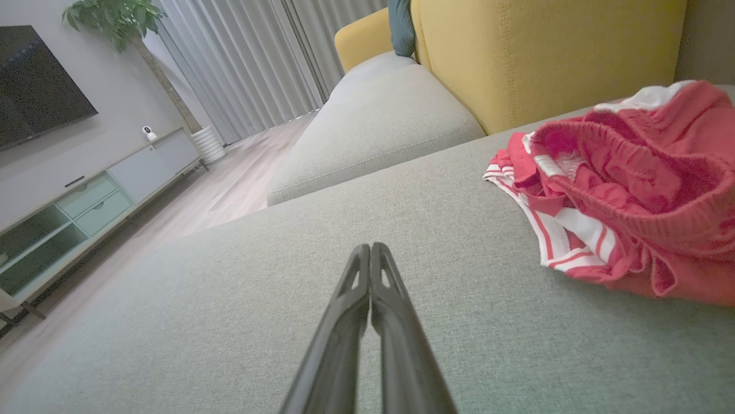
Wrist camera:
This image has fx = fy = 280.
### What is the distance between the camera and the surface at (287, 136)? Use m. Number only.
2.925

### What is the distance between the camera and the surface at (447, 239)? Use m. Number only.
0.261

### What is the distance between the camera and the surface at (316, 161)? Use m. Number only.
0.702

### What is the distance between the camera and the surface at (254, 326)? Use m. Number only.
0.269

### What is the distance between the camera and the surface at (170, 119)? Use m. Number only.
3.120

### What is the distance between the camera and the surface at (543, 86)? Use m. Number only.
0.482

